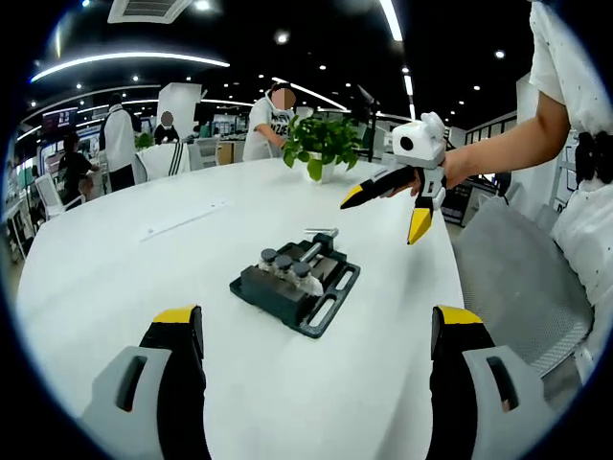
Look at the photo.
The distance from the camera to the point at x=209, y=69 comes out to two hundred eighty-eight centimetres.
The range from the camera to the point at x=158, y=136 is two hundred twenty-nine centimetres.
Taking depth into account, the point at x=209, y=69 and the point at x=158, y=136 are one hundred ninety-six centimetres apart.
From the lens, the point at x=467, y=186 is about two hundred twenty-nine centimetres away.
